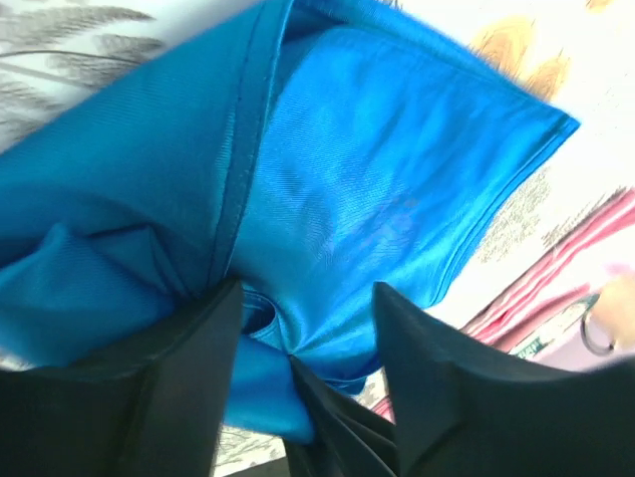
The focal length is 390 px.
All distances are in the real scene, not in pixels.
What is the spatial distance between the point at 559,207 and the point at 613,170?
0.166 feet

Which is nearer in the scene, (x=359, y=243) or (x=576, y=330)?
(x=359, y=243)

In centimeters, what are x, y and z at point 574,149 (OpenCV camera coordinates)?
(14.8, -5.1, 22.8)

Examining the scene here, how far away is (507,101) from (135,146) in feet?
0.47

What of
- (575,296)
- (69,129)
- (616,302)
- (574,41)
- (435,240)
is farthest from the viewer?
(616,302)

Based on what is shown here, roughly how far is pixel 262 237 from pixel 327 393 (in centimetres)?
10.5

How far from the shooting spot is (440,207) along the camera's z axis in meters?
0.19

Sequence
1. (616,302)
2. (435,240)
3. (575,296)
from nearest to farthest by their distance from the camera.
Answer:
(435,240) → (575,296) → (616,302)

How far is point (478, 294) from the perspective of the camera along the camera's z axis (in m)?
0.33

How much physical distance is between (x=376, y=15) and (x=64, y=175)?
3.44 inches

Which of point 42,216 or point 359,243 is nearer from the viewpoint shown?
point 42,216

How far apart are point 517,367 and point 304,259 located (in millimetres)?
99

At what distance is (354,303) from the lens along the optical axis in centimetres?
20.6

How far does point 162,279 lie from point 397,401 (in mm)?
78

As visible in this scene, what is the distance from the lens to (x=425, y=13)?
4.49 inches

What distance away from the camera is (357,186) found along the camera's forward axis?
14.8 centimetres

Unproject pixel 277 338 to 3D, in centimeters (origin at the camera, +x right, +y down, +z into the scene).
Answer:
(-1.9, 4.8, 18.6)

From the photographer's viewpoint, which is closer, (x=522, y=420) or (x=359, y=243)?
(x=522, y=420)

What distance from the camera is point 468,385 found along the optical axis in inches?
2.39

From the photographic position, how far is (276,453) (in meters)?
0.36

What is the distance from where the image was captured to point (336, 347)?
224mm

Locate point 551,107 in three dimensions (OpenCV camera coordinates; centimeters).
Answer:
(10.7, -6.0, 18.1)

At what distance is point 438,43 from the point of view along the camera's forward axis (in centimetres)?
12.2
